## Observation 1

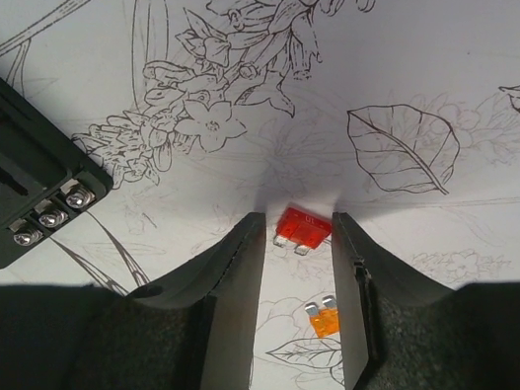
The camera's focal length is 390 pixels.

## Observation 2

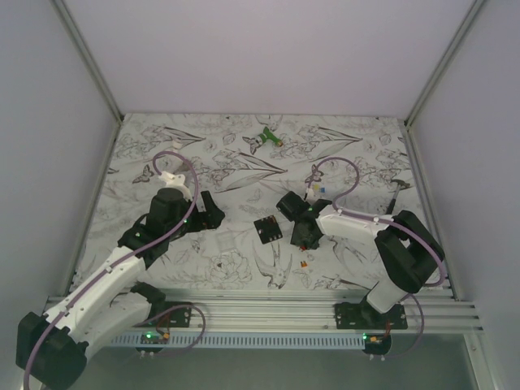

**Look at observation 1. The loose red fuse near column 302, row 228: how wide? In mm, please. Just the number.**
19

